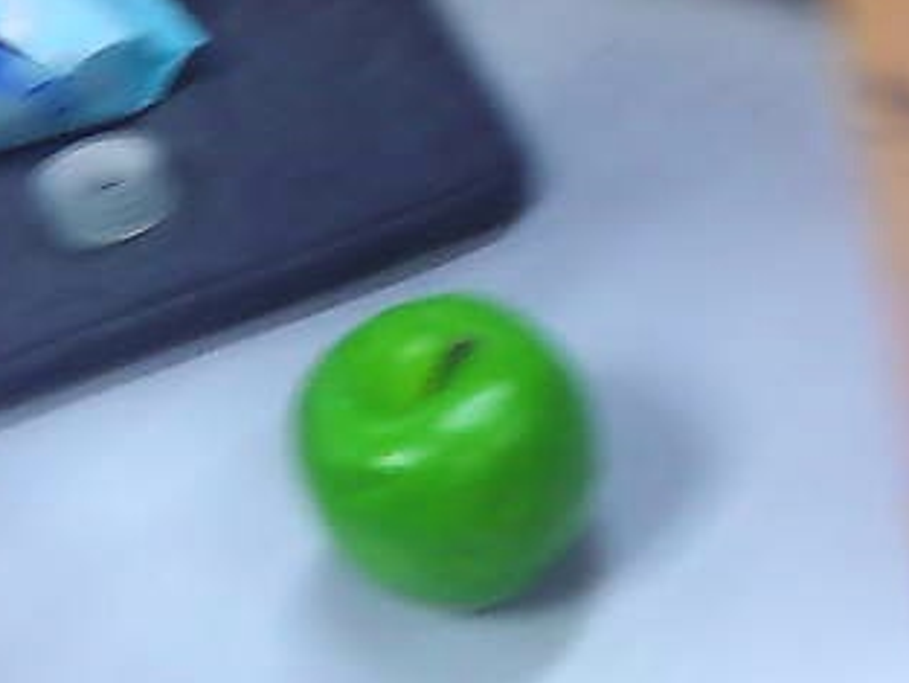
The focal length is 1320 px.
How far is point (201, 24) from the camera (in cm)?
58.7
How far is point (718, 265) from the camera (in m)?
0.45
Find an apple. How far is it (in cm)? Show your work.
Pixel: (448, 449)
Edge pixels: (339, 340), (558, 560)
Span in pixels = √((558 - 339)² + (560 - 340)²) = 310 px
Real span ≈ 8.2 cm
Depth = focal length × real span / span in pixels = 1320 × 8.2 / 310 = 34.9 cm
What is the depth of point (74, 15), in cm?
54.1
